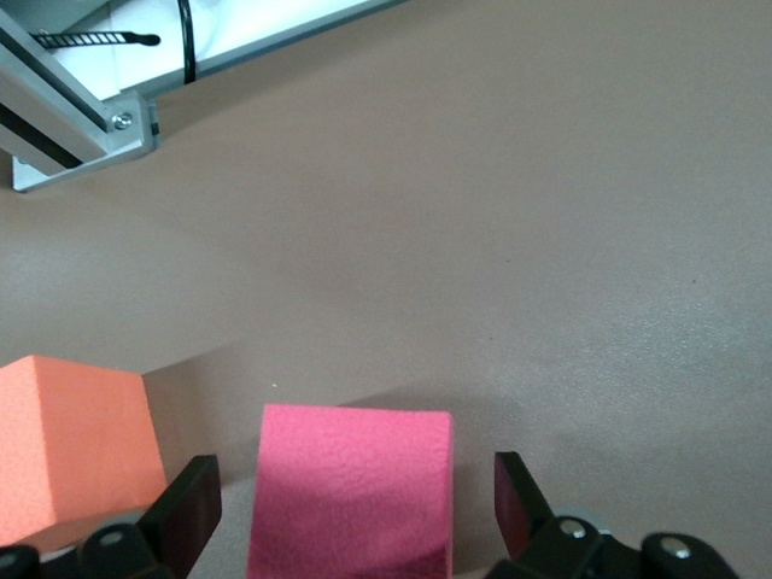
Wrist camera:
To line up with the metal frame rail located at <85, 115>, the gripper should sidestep left.
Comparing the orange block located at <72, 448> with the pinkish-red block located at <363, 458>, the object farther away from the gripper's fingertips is the orange block.
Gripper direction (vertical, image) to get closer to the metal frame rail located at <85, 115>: up.
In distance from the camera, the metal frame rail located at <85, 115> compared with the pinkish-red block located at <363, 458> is farther.
